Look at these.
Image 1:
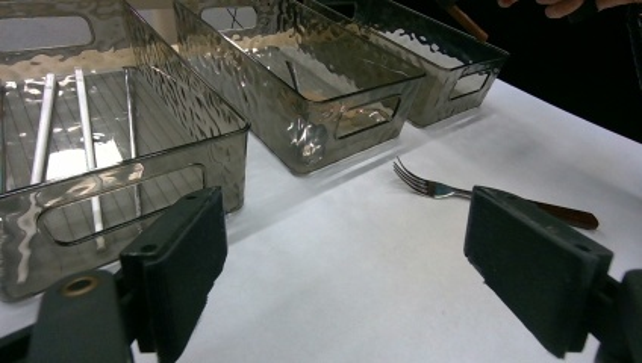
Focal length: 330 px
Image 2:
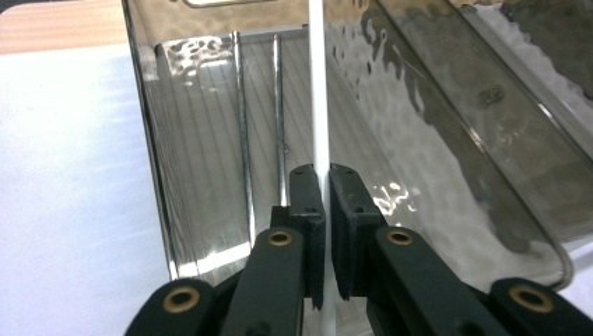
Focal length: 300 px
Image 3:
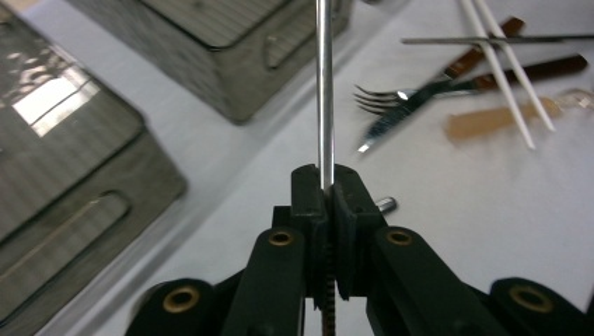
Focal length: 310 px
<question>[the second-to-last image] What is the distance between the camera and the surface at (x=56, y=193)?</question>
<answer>About 18.5 cm.</answer>
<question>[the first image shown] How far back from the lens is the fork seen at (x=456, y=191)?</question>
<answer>About 31.2 cm.</answer>
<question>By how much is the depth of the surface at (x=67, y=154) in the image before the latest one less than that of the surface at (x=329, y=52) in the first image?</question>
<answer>22.4 cm.</answer>
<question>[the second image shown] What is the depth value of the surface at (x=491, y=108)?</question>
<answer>About 20.0 cm.</answer>
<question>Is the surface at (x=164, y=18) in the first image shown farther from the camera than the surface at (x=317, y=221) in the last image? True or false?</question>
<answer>True.</answer>
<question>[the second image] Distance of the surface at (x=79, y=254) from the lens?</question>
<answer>About 17.0 cm.</answer>
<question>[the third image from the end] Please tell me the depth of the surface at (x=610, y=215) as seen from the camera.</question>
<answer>About 33.5 cm.</answer>
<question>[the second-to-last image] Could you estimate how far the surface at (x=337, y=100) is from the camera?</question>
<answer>About 25.2 cm.</answer>
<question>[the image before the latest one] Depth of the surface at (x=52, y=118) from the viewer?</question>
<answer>About 20.9 cm.</answer>
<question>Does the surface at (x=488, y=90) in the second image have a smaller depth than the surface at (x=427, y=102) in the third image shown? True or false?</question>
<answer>True.</answer>
